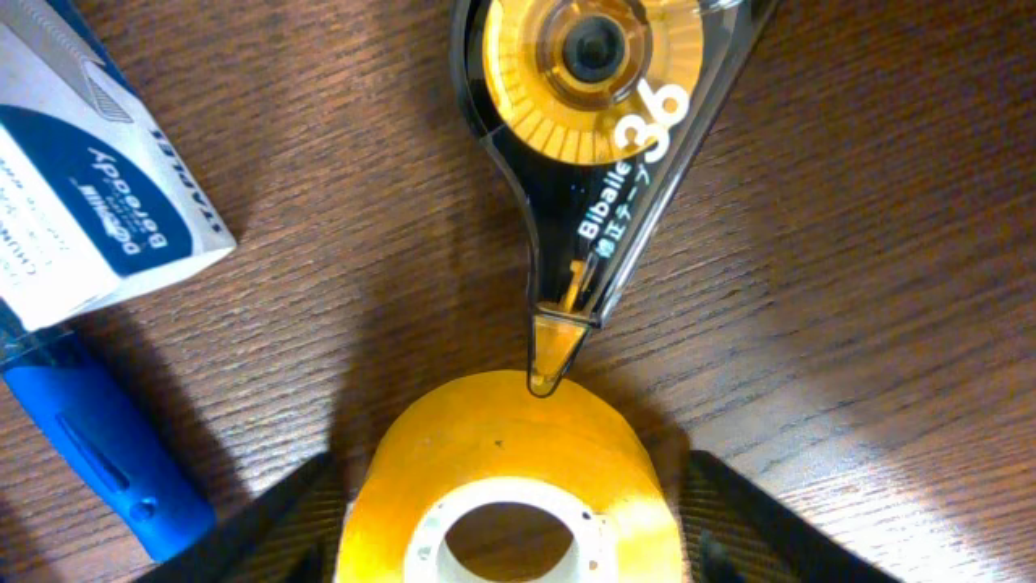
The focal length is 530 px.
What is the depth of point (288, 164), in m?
0.09
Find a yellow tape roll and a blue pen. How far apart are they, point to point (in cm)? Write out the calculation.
Yellow tape roll: at (483, 446), depth ~ 7.6 cm
Blue pen: at (84, 413), depth ~ 8.4 cm
Difference across the image ~ 6.5 cm
Depth difference = 8.4 - 7.6 = 0.8 cm
Straight-line distance = sqrt(difference across the image**2 + depth difference**2) = sqrt(6.5**2 + 0.8**2) = 6.5 cm
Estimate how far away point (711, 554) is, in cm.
8.2
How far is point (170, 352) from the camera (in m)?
0.09
